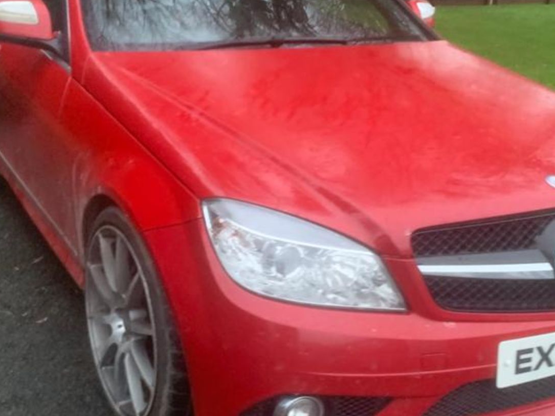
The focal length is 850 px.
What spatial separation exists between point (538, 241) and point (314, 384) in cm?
73

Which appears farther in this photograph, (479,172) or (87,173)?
(87,173)

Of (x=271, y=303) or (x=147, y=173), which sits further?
(x=147, y=173)

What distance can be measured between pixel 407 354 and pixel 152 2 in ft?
6.29

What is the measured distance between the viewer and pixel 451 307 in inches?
87.0

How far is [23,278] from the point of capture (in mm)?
3867

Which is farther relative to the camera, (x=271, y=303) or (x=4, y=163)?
(x=4, y=163)

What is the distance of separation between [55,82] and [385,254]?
170 cm

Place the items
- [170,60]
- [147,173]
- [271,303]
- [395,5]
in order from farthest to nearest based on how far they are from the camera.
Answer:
[395,5]
[170,60]
[147,173]
[271,303]

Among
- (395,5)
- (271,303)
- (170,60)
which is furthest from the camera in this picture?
(395,5)

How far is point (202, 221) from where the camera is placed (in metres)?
2.25

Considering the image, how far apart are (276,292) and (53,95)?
5.11ft

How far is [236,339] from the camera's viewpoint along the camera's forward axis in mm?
2149

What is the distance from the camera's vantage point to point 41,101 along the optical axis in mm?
3392

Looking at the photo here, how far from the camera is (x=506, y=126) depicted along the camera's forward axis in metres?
2.78

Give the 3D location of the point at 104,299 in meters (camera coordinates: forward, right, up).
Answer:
(2.84, -0.58, -0.31)

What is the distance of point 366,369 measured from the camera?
2129 mm

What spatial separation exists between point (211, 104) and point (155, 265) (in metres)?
0.61

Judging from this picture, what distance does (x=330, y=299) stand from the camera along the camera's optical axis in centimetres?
215

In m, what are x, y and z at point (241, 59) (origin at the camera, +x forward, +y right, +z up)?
(3.21, -0.14, 0.57)

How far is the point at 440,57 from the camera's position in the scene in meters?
3.63

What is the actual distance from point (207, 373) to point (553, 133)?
1.40 m

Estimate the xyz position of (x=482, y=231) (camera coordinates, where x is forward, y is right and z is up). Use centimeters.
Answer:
(227, 55, -6)
